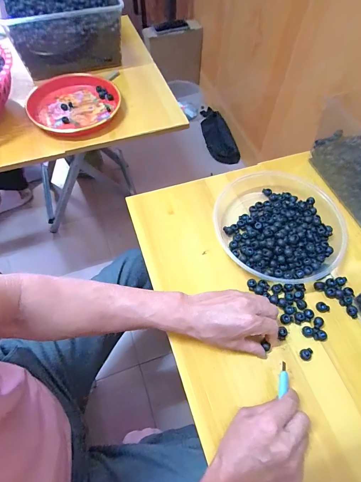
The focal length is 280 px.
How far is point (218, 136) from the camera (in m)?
1.35
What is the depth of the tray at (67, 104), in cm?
68.1
